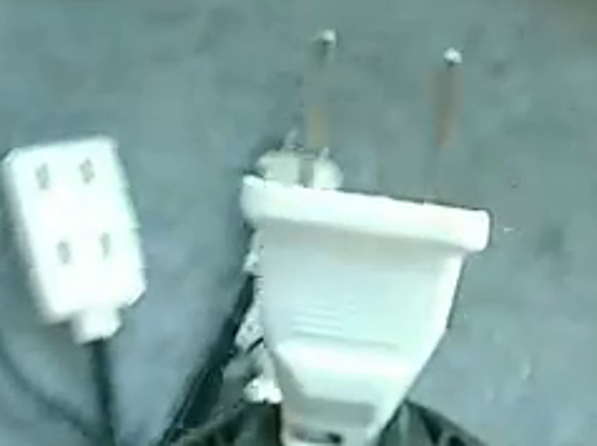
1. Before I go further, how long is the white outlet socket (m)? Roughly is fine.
0.06 metres
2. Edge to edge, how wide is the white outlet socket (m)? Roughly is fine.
0.03 metres
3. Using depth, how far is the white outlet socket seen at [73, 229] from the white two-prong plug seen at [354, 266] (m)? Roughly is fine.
0.22 metres
